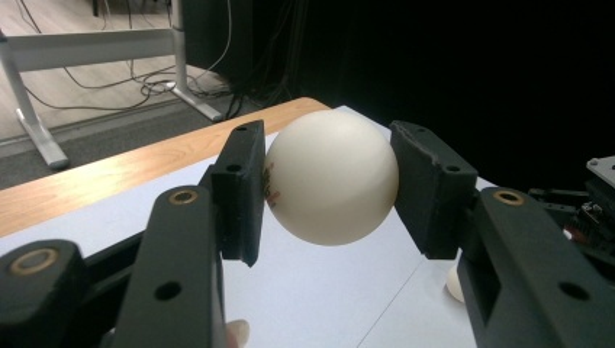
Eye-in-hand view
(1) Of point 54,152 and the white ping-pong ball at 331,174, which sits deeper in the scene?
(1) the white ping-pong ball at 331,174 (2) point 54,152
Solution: 2
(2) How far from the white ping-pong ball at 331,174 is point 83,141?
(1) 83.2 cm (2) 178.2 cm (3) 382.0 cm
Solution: 2
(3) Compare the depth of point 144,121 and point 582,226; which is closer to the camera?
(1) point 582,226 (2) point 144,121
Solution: 1
